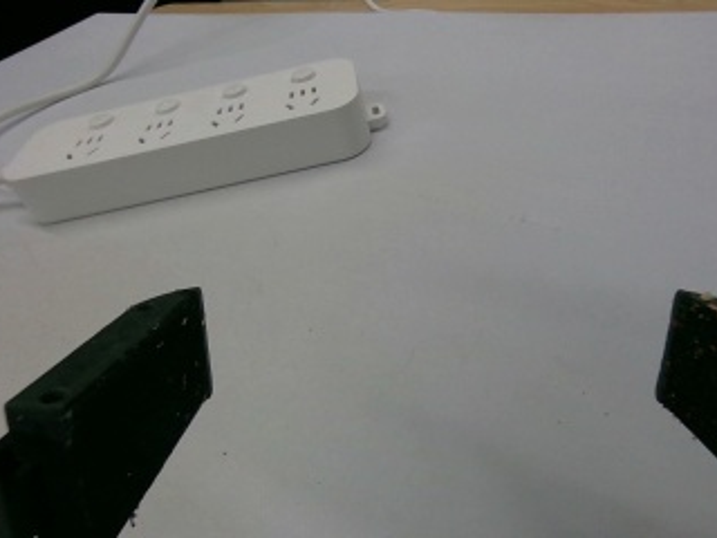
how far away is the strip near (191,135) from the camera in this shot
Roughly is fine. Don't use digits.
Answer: Twenty-six centimetres.
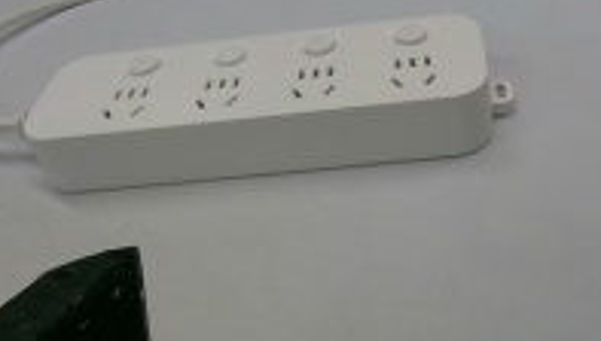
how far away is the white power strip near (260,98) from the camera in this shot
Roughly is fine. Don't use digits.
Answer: Twenty-nine centimetres.
